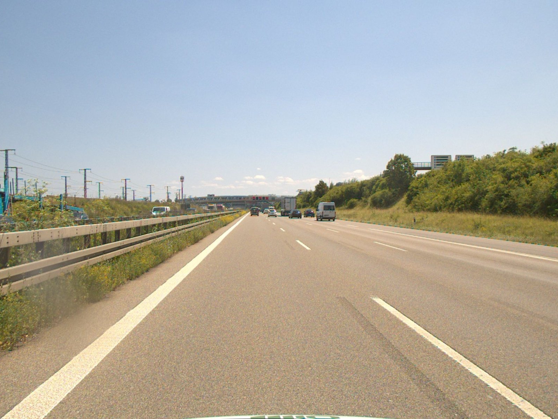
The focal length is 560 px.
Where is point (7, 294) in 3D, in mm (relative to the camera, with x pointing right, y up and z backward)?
(-3273, -973, -6711)

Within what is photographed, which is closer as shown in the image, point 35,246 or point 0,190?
point 35,246

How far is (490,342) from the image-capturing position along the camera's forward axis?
6686mm

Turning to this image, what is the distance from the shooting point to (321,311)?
8460mm

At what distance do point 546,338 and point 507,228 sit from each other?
1326 inches

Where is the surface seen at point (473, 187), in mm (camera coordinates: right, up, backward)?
(19743, 2136, -57594)

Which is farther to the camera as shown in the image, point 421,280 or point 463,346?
point 421,280

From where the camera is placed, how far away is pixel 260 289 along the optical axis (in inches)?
422

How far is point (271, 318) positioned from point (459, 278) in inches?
254

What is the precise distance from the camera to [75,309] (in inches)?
321

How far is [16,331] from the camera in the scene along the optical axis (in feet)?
20.8

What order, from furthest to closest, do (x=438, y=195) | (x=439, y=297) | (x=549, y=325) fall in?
(x=438, y=195), (x=439, y=297), (x=549, y=325)

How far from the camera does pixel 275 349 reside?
245 inches

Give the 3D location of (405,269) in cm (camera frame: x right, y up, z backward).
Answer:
(330, -148, -1480)

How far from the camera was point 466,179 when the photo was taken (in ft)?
213

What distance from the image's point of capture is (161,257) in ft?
50.6

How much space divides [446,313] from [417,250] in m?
13.3

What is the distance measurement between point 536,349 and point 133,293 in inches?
261

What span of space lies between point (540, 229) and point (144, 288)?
30579 mm

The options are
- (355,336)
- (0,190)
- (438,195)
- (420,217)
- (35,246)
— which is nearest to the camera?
(355,336)

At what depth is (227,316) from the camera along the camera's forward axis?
26.2 feet

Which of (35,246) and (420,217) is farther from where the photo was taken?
(420,217)

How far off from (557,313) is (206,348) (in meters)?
5.56
